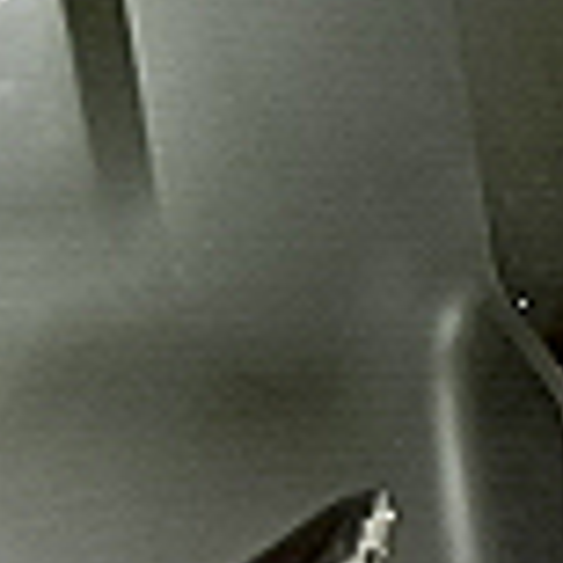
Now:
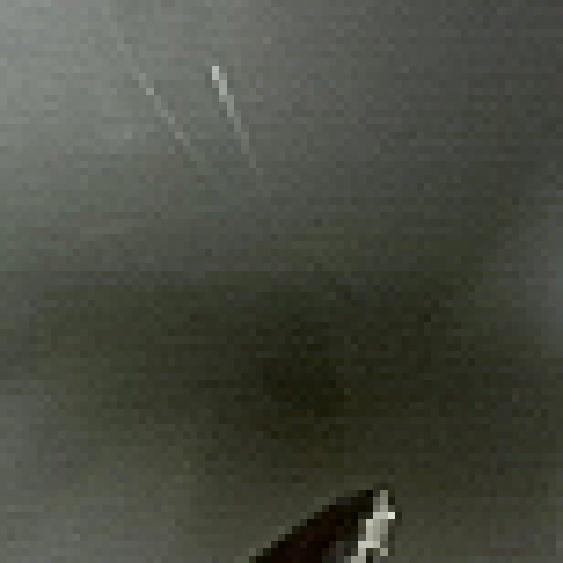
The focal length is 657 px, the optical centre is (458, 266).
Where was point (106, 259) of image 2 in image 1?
[124, 387]
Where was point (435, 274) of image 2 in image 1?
[332, 366]
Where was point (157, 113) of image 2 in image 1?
[147, 295]
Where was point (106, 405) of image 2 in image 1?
[131, 474]
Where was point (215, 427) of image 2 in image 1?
[199, 480]
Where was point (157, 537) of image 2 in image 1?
[169, 552]
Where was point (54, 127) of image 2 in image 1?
[88, 315]
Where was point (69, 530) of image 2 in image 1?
[116, 552]
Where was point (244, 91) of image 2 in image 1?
[199, 272]
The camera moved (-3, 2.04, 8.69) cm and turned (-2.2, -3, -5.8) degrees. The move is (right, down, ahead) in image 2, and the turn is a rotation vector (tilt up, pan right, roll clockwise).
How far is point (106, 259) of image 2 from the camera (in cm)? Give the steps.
In image 1: (124, 387)
Lens distortion: small
Corrected for the turn = (124, 387) rotated by (2.2, 3, 5.8) degrees = (159, 327)
Shift in y = 327 - 259 = 68 px
Pixels from centre = 327 - 266 = 61 px
Depth = (focal length × move down - pixels from centre × move ahead) / shift = (657 × 2.04 - 61 × 8.69) / 68 = (1340.28 - 530.09) / 68 = 810.19 / 68 = 11.9 cm
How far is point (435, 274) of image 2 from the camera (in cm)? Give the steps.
In image 1: (332, 366)
Lens distortion: small
Corrected for the turn = (332, 366) rotated by (2.2, 3, 5.8) degrees = (360, 328)
Shift in x = 360 - 435 = -75 px
Pixels from centre = 360 - 458 = -98 px
Depth = (focal length × move right - pixels from centre × move ahead) / shift = (657 × (-3) - (-98) × 8.69) / (-75) = (-1971 - (-851.62)) / (-75) = -1119.38 / (-75) = 14.9 cm
